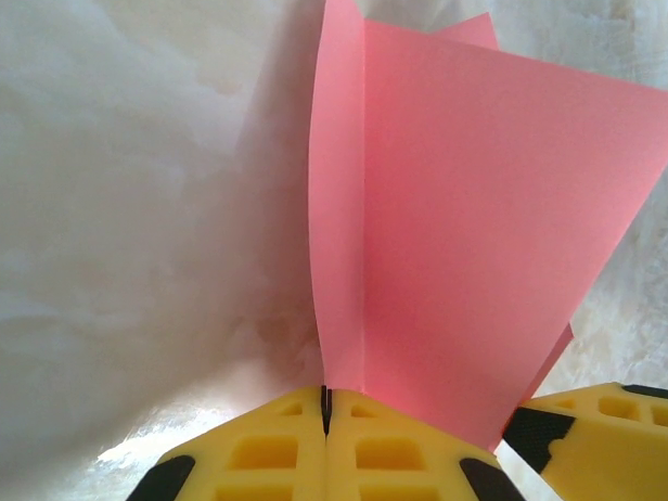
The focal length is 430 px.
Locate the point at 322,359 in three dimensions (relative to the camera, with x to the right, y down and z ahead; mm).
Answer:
(-3, 31, 119)

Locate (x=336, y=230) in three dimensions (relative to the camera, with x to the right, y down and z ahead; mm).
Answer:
(1, -5, 114)

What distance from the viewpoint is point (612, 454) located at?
11.8 cm

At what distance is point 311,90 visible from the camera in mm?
105

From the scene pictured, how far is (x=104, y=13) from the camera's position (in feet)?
0.247

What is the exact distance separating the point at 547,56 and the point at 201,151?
15.2 centimetres

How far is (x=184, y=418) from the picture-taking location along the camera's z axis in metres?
0.097

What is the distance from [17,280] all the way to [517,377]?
0.115 meters

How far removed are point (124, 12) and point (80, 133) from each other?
24 millimetres

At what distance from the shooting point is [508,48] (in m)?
0.155

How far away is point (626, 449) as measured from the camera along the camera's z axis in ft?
0.379

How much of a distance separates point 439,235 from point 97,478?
0.314 ft

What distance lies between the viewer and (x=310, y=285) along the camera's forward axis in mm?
114

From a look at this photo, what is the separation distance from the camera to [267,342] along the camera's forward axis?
0.357ft

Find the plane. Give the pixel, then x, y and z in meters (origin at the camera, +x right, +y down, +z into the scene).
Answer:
(472, 230), at (0.034, -0.005, 0.107)

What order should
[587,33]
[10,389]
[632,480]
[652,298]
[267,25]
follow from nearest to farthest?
[10,389], [267,25], [632,480], [587,33], [652,298]

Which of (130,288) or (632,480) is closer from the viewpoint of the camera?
(130,288)

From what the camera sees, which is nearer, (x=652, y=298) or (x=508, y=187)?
(x=508, y=187)
